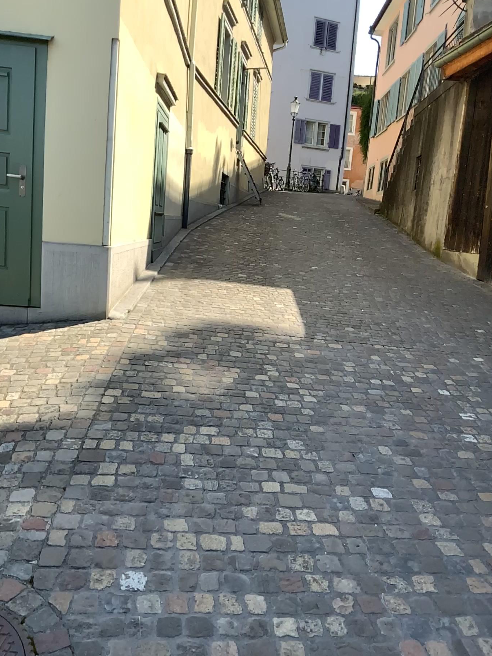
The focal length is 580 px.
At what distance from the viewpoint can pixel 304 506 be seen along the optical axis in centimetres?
264

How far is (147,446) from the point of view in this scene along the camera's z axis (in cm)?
299

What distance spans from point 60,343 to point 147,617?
110 inches

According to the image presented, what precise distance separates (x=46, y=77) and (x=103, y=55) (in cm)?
50

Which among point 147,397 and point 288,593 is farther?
point 147,397

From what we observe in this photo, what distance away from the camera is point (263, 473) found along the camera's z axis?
2.87 meters

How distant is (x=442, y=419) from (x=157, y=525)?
2.10 metres

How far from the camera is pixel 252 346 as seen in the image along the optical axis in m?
4.67

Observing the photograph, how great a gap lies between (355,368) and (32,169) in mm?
3019

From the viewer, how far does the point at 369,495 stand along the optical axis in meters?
2.78

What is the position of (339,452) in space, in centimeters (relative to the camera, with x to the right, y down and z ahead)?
(51, 68, 316)

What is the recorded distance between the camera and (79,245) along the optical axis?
189 inches

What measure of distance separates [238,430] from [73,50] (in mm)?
3331

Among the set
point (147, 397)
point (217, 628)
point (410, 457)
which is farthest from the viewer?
point (147, 397)

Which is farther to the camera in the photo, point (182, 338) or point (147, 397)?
point (182, 338)

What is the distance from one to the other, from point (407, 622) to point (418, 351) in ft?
10.5

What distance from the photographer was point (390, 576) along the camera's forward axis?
2.24m

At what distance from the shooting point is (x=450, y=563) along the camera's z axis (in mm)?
2354

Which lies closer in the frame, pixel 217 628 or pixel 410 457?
pixel 217 628

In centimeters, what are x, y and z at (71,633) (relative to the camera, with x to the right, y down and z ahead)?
(-55, 96, 183)

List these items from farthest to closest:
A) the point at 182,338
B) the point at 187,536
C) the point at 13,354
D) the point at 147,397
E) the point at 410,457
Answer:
the point at 182,338 → the point at 13,354 → the point at 147,397 → the point at 410,457 → the point at 187,536

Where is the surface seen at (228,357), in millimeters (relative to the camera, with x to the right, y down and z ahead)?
(-134, 221, 4382)

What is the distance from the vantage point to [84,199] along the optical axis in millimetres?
4745
